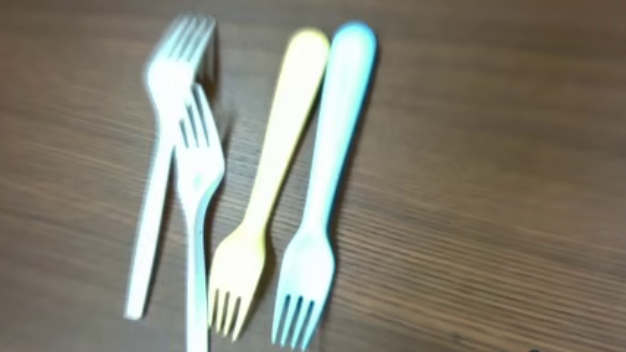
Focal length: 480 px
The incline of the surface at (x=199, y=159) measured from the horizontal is 5 degrees.
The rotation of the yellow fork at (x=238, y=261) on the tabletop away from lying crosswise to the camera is 73 degrees.
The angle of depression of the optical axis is 74 degrees.
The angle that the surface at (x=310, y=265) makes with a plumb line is 86 degrees.
